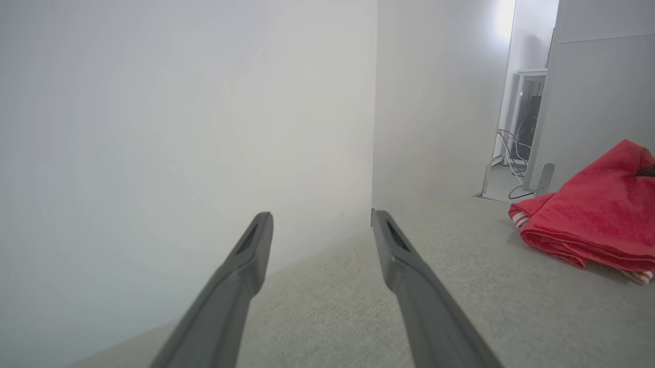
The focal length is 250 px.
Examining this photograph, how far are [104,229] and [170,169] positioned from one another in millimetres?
102

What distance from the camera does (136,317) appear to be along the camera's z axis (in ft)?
1.091

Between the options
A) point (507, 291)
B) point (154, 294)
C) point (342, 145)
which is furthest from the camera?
point (342, 145)

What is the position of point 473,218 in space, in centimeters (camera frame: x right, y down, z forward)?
(22.3, 6.5, 38.4)

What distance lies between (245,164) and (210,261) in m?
0.162

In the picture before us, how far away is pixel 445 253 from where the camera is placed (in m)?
0.300

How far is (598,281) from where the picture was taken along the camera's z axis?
236mm

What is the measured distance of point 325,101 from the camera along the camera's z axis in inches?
18.42

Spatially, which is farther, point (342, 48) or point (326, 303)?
point (342, 48)

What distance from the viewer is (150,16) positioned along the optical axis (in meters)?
0.274

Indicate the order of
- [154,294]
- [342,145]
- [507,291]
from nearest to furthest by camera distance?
[507,291] → [154,294] → [342,145]

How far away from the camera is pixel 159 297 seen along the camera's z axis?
34.9 cm

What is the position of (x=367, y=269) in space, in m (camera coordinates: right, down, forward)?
(0.045, 0.105, 0.281)

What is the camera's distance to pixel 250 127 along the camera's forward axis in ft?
1.283

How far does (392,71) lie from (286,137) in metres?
0.322

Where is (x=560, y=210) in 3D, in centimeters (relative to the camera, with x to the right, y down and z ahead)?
(29.9, 4.5, 31.4)

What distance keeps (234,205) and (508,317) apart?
36.6cm

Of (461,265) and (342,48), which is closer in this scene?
(461,265)

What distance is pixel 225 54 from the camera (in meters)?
0.342

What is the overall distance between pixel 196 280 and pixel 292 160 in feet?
0.812

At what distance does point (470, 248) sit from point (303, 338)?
0.739 ft

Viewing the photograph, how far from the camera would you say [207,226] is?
0.378m

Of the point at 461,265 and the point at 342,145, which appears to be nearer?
the point at 461,265
